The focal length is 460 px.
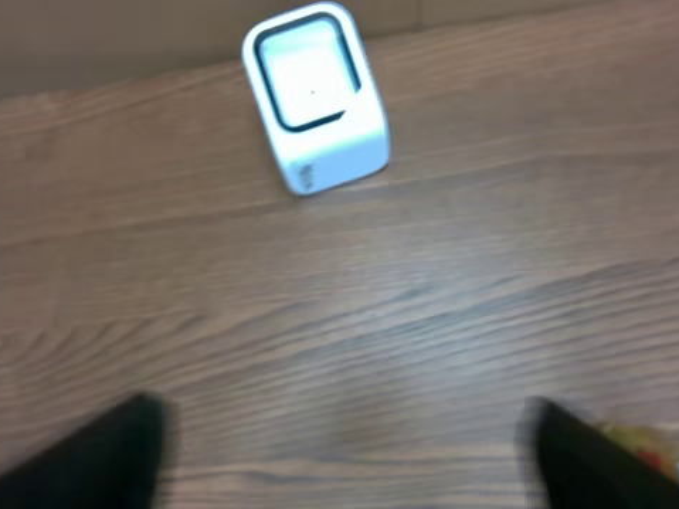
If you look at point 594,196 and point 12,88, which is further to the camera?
point 12,88

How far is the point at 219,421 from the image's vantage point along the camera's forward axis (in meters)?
0.36

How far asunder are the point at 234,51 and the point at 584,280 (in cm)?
38.4

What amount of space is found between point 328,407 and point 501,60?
0.35 meters

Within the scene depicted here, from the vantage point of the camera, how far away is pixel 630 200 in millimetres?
373

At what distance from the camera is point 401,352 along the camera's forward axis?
35.9 centimetres

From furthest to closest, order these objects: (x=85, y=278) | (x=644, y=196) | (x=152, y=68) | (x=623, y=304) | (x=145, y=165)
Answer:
(x=152, y=68) → (x=145, y=165) → (x=85, y=278) → (x=644, y=196) → (x=623, y=304)

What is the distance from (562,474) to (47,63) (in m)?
0.56

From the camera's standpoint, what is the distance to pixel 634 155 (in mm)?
384

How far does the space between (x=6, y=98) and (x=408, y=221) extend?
44.2cm

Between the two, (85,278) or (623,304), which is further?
(85,278)

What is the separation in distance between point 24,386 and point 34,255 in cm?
11.7

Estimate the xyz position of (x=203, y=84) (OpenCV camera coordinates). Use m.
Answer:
(-0.135, -0.169, 0.459)

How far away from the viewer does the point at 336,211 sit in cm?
40.1

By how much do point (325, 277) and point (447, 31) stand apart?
0.27 metres

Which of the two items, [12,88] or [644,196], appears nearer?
[644,196]

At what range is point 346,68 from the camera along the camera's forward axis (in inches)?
13.88

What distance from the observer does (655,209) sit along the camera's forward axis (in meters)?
0.37

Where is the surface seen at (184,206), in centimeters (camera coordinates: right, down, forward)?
(-14.0, -4.4, 42.0)

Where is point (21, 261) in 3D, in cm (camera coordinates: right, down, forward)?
(-29.2, 0.6, 42.3)

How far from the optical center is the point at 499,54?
1.404 feet

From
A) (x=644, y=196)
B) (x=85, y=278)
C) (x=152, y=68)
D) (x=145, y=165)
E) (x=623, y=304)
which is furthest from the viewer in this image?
(x=152, y=68)

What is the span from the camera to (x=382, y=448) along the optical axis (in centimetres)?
34.0
